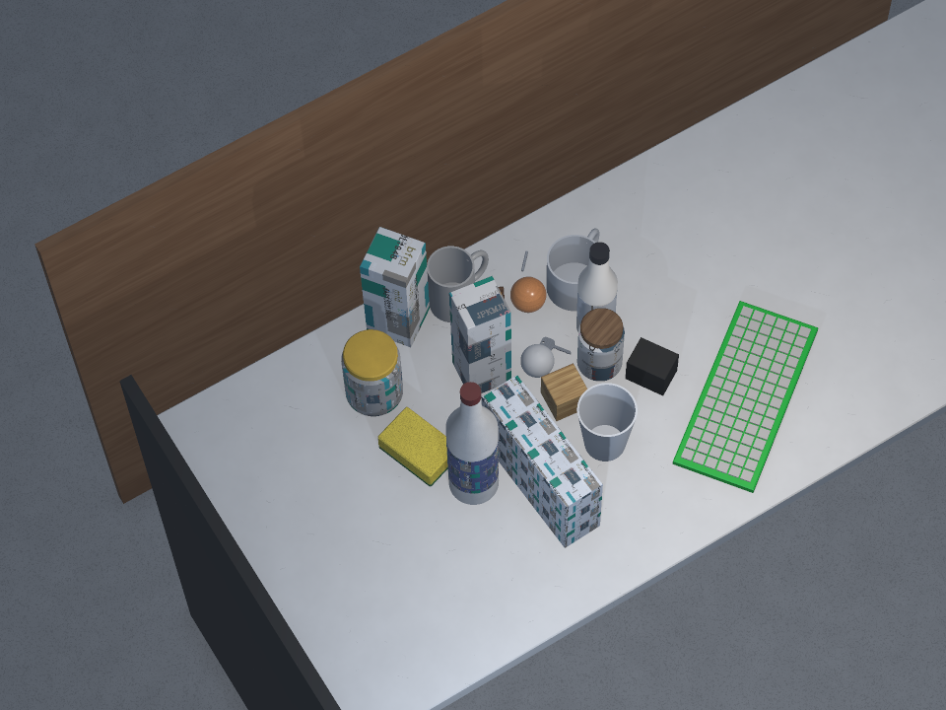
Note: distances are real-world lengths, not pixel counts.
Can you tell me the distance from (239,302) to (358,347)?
59.3 centimetres

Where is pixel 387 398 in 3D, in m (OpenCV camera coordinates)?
(-0.130, 0.067, 3.828)

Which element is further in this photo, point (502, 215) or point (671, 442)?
point (502, 215)

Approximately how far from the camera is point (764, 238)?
401.1cm

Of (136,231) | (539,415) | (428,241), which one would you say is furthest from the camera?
(428,241)

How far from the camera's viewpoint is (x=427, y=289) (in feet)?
12.78

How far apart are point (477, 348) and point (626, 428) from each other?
264 millimetres

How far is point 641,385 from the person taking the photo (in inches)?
152.93

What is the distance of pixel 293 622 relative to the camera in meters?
3.71

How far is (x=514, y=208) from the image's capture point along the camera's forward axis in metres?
4.61

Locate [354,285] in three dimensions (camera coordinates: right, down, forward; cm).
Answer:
(-21.3, -12.4, 450.4)

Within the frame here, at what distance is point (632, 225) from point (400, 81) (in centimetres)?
43.9

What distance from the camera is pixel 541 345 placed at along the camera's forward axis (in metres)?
3.87

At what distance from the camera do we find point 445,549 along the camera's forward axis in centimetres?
376.6

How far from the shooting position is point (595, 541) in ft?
12.36

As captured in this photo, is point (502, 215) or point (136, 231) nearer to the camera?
point (136, 231)

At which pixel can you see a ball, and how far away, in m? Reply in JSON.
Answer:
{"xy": [528, 294], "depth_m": 3.908}

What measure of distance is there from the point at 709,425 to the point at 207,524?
2.562ft
